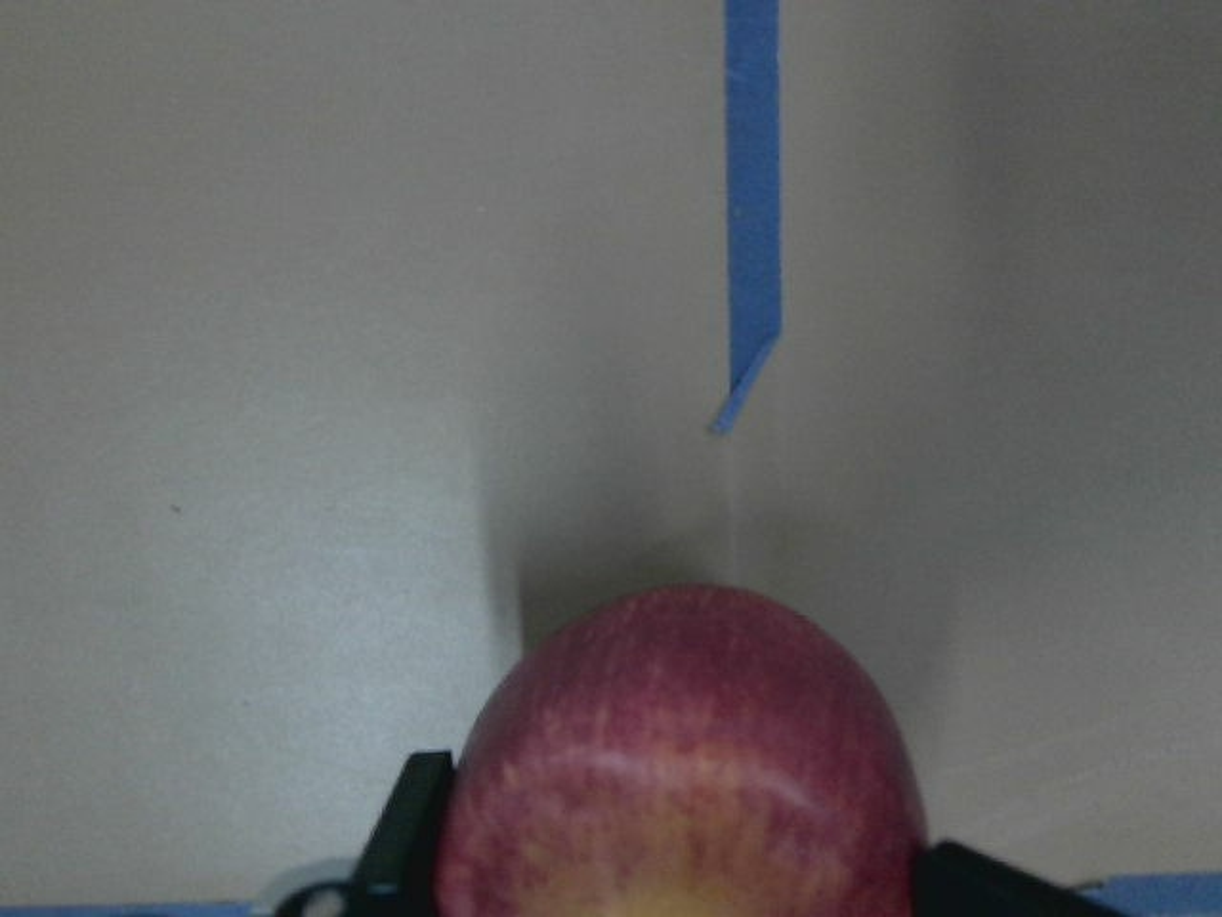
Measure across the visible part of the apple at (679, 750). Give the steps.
Physical span ≈ 6.3 cm
Edges: (464, 750), (904, 750)
Span in the image = 904 − 464 = 440 px
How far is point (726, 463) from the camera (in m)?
0.17
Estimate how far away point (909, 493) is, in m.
0.17
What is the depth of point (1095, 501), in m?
0.17
